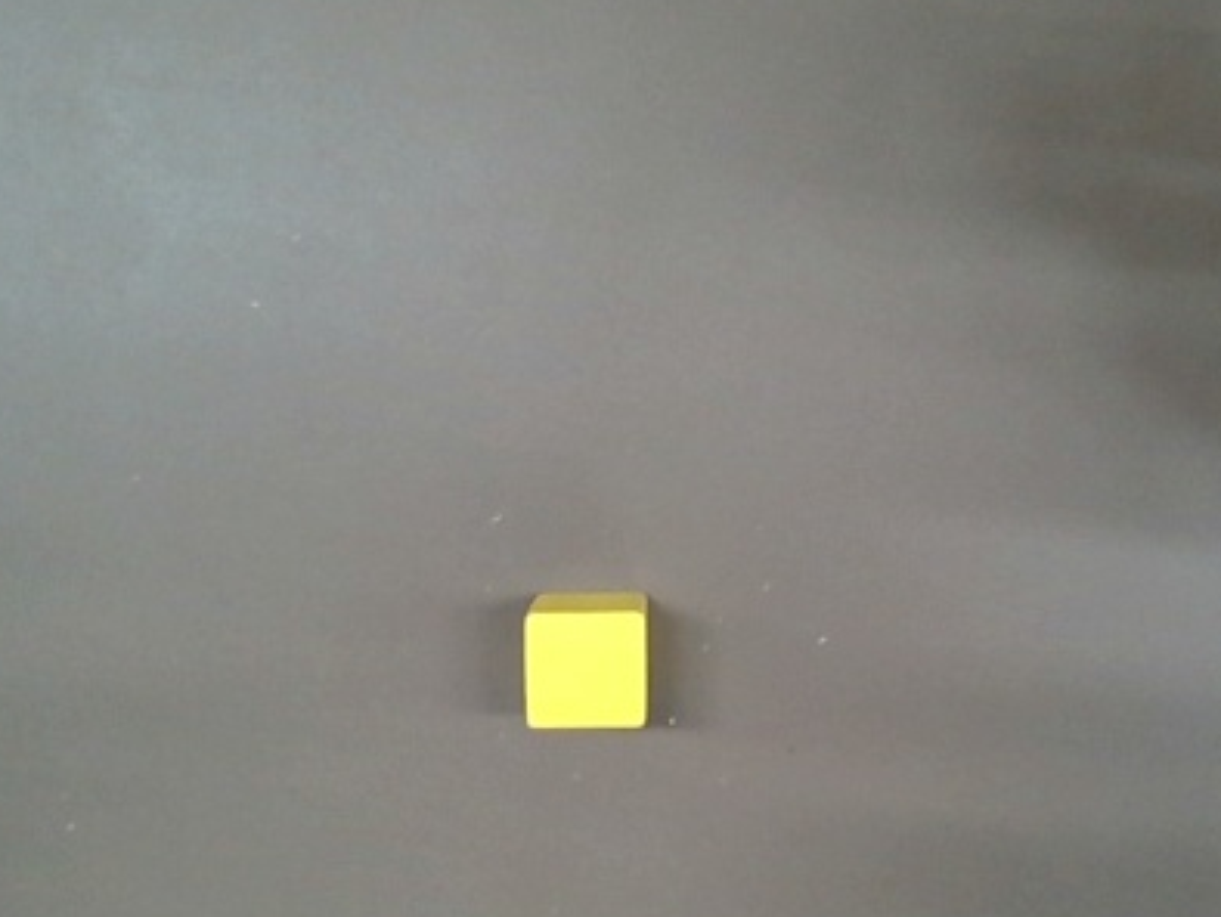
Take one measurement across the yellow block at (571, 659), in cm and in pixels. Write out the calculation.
True size ≈ 5.0 cm
Endpoints: (525, 659), (646, 659)
Size in pixels = 646 − 525 = 121 px
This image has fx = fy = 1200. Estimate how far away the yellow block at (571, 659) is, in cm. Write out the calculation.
Distance = focal length × true size ÷ size in pixels = 1200 × 5.0 ÷ 121 = 49.6 cm
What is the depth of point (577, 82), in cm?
51.2
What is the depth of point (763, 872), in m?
0.562
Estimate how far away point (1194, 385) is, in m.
0.524
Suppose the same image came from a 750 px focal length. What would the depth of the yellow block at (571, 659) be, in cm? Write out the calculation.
Distance = focal length × true size ÷ size in pixels = 750 × 5.0 ÷ 121 = 31.0 cm
